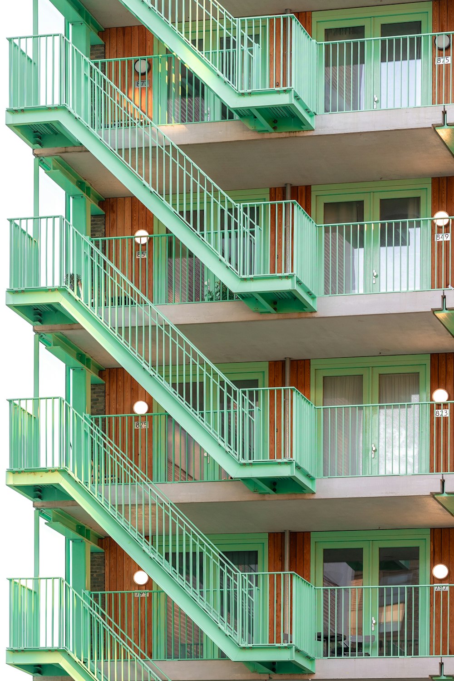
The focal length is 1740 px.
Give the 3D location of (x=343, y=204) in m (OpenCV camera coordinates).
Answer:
(2.00, -2.32, 29.89)

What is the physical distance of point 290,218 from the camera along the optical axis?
28.0 meters

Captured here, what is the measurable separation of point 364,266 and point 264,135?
2.69 meters

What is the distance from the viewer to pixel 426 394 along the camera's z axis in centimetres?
2902

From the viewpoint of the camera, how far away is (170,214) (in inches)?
1082

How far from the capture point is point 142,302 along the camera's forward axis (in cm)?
2864

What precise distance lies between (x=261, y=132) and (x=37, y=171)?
4117 mm

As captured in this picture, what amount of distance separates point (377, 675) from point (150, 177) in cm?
852

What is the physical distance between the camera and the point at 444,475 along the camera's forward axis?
2708 centimetres

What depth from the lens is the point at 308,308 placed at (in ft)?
91.0

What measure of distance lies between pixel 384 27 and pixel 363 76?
3.59 feet

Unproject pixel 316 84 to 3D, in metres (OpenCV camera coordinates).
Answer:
(1.48, -4.23, 28.80)

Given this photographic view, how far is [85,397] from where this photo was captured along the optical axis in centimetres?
2994

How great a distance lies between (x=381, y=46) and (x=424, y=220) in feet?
10.8

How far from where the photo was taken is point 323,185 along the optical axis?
30.0m

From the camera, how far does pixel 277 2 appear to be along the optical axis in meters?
29.9

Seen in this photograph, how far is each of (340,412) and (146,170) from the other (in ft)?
17.0

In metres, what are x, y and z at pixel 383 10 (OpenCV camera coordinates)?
(2.68, -5.64, 29.83)
